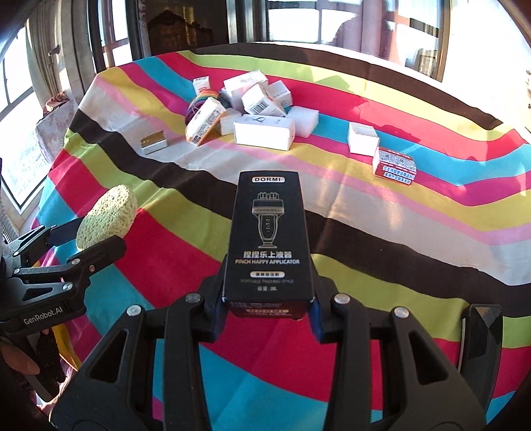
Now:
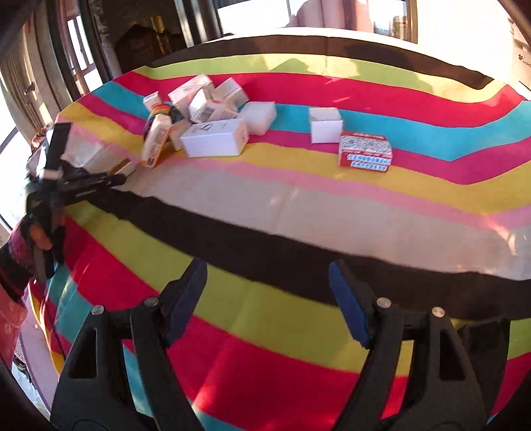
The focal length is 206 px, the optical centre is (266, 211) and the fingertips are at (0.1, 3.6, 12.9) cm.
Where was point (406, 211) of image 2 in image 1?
[424, 216]
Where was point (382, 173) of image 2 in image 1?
[406, 186]
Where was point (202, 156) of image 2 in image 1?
[250, 145]
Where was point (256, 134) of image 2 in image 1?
[301, 135]
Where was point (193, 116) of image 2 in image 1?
[247, 106]
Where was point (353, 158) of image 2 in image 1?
[387, 170]
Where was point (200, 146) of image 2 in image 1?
[252, 135]
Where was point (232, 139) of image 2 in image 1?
[285, 135]
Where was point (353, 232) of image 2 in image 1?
[388, 226]
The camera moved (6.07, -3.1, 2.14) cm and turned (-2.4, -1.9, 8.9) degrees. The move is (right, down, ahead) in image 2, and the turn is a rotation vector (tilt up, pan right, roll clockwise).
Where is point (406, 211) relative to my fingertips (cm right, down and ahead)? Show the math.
Same point in image 1: (424, 216)
Lens distortion: too large to triangulate
Estimated depth: about 16.5 cm
Right of the camera: about 13.5 cm
Down from the camera: about -0.1 cm
From the fingertips = (right, down, depth) - fingertips = (13.5, -0.1, 16.5) - (0.1, 3.6, 12.9) = (13.4, -3.7, 3.6) cm
Between the fingers? no
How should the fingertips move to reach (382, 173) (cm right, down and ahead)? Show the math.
Same point in image 1: (406, 186)
Lens distortion: too large to triangulate
Estimated depth: about 20.1 cm
Right of the camera: about 13.0 cm
Down from the camera: about -4.2 cm
From the fingertips = (right, down, depth) - fingertips = (13.0, -4.2, 20.1) - (0.1, 3.6, 12.9) = (12.9, -7.8, 7.2) cm
Between the fingers? no
